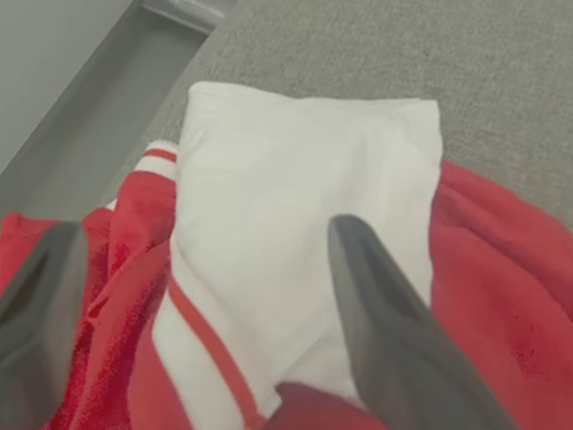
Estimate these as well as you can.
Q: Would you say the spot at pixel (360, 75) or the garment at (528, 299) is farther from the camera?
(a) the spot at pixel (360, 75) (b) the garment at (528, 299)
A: (a) the spot at pixel (360, 75)
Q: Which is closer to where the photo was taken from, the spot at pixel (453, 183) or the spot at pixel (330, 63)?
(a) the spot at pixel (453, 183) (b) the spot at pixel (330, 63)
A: (a) the spot at pixel (453, 183)
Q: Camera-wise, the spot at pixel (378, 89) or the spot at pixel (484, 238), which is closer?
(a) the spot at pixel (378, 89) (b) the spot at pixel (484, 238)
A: (b) the spot at pixel (484, 238)
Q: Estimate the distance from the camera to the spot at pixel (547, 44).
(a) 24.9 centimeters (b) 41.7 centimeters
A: (a) 24.9 centimeters
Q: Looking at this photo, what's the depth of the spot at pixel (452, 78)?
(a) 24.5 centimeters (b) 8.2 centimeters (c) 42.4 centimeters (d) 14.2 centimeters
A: (a) 24.5 centimeters
